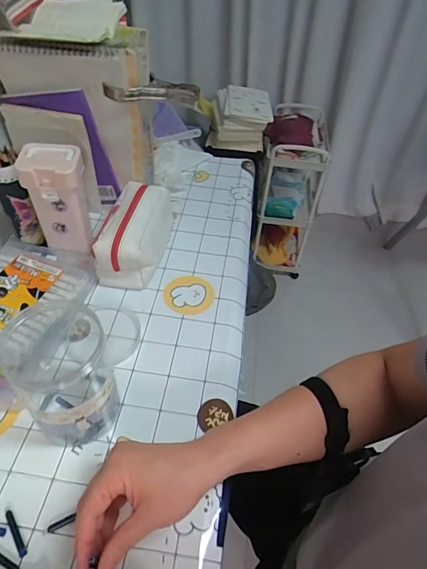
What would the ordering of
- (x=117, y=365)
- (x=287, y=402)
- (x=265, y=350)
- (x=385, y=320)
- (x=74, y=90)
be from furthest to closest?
(x=385, y=320)
(x=265, y=350)
(x=74, y=90)
(x=117, y=365)
(x=287, y=402)

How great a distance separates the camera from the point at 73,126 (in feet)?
2.054

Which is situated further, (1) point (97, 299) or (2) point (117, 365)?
(1) point (97, 299)

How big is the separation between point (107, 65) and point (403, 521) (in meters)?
0.643

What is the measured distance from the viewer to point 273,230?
1.725 meters

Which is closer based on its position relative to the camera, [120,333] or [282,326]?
[120,333]

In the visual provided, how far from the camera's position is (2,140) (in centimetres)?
63.4

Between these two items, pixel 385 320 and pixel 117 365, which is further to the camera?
pixel 385 320

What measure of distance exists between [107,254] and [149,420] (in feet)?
0.816

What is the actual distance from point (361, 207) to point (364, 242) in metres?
0.180

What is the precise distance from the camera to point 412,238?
77.20 inches

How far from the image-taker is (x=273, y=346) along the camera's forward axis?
174.0 centimetres

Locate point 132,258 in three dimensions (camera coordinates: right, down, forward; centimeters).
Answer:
(-12.0, -3.8, 59.1)

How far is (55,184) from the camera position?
56.3 centimetres

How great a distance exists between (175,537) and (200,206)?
1.907 ft

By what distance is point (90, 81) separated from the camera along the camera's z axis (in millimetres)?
598

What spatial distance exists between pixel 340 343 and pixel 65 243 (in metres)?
1.517

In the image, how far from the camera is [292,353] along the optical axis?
69.71 inches

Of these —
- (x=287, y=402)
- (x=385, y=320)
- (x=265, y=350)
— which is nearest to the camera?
(x=287, y=402)

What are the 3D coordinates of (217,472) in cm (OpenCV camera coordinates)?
(0.4, 17.7, 37.5)

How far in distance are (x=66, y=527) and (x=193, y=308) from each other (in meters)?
0.324

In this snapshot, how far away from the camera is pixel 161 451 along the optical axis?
382mm

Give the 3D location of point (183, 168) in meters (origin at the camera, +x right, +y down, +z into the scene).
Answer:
(-0.068, -0.257, 0.884)
